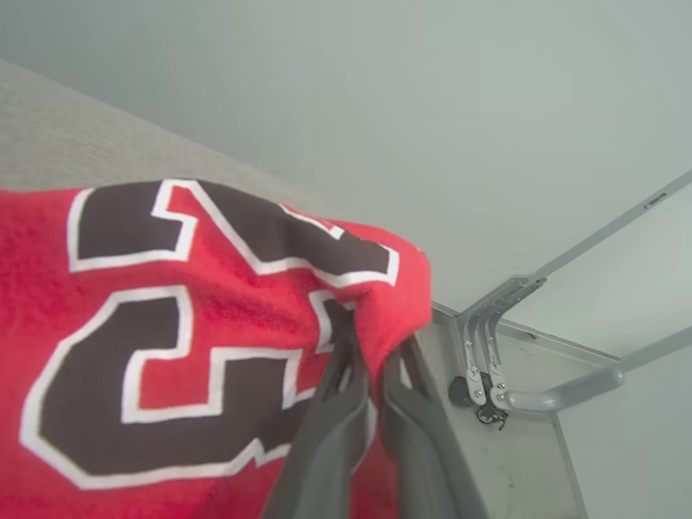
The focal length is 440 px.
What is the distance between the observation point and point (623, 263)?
0.85m

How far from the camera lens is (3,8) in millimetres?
503

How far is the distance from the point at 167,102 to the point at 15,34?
0.17 meters

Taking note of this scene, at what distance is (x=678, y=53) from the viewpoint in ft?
1.84

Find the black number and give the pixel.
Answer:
(92,420)

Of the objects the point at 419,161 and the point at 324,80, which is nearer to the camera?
the point at 324,80

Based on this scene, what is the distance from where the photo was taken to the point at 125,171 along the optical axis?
28.2 cm

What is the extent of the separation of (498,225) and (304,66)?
0.44 meters

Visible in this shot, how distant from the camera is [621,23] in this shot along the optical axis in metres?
0.54

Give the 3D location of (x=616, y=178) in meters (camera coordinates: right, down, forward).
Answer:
(0.454, -0.138, 0.722)

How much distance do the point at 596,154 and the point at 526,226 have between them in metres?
0.17

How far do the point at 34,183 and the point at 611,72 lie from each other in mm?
662

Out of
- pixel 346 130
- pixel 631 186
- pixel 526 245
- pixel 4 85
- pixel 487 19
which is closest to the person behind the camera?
pixel 4 85

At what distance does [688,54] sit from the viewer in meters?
0.56

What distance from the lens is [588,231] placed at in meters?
0.81

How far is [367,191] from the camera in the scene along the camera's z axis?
2.386 ft

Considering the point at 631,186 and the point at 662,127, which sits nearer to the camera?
the point at 662,127

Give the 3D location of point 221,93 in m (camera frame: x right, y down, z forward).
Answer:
(-0.164, -0.217, 0.594)
